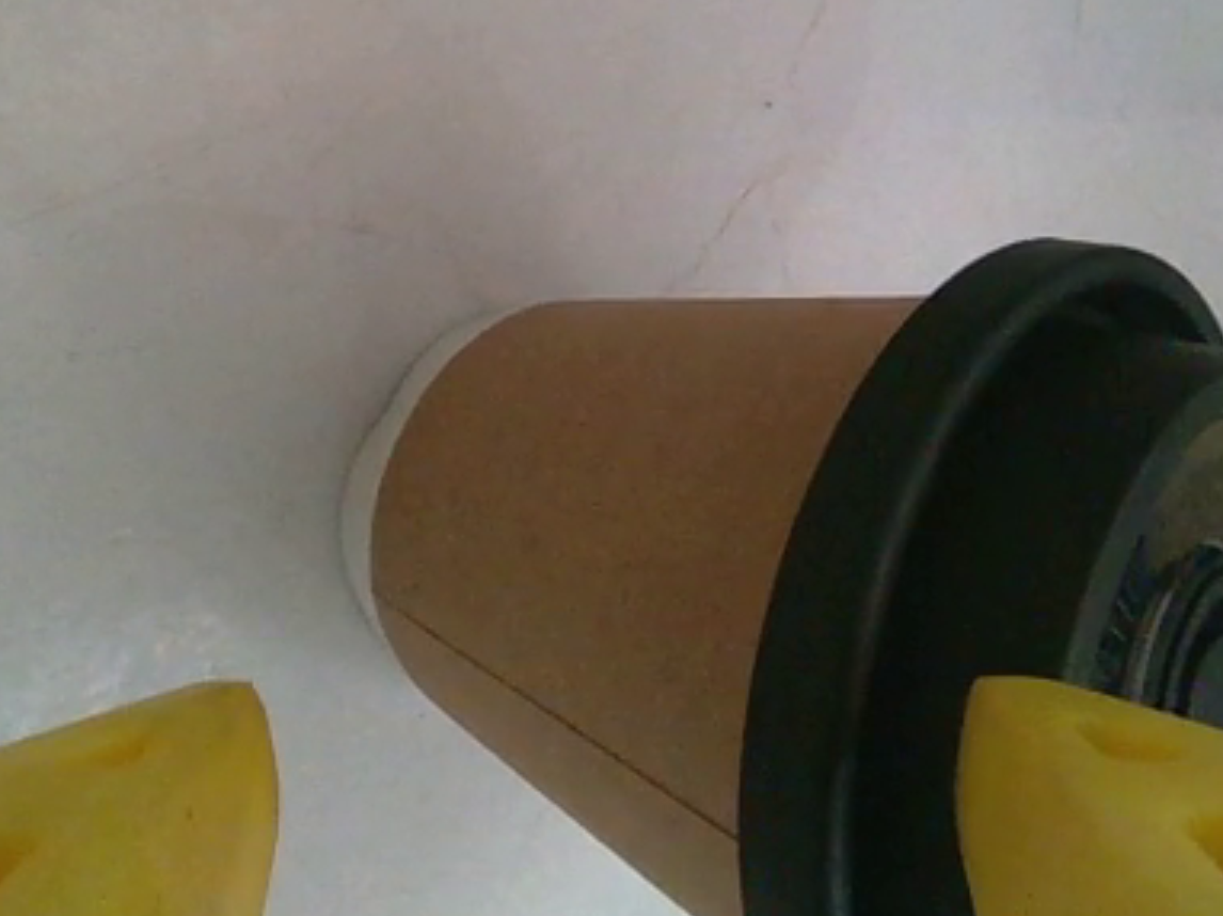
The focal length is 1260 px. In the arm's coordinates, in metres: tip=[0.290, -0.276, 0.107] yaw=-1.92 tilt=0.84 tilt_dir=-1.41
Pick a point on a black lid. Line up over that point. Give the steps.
Black lid: at (987, 517)
Where the gripper would land: (113, 518)
Offset right in the image ≈ 0.034 m
Offset up in the image ≈ 0.012 m
Image right, in the arm's axes = (cos(yaw), sin(yaw)) = (cos(-1.92), sin(-1.92)) = (-0.342, -0.940)
Image up, in the arm's axes = (-sin(yaw), cos(yaw)) = (0.940, -0.342)
Move = offset right × image right + offset up × image up = 0.034 × (-0.342, -0.940) + 0.012 × (0.940, -0.342) = (0.000, -0.036) m
Target = tip + move = (0.290, -0.276) + (0.000, -0.036) = (0.290, -0.312) m
Distance to move = √(0.000² + (-0.036)²) = 0.036 m
Already lined up (within 0.02 m)? 0.036 ≥ 0.02, so no
